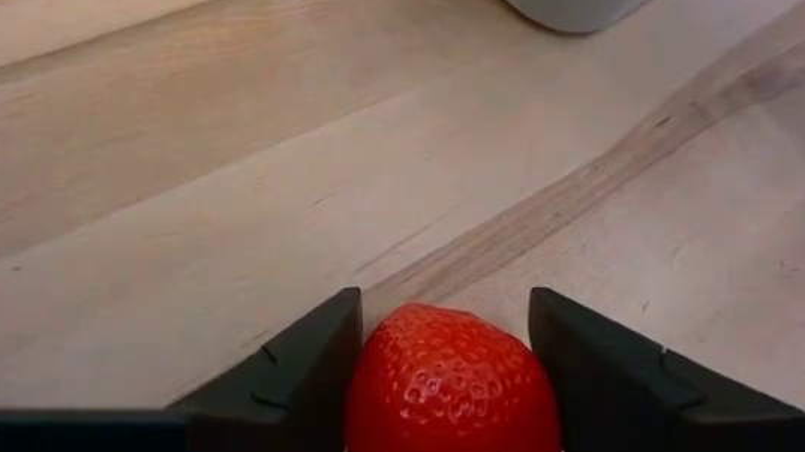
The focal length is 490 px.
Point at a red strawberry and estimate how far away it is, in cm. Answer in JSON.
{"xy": [451, 412], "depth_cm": 7.8}
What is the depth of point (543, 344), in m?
0.097
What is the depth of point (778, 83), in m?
0.171
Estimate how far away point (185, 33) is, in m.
0.131
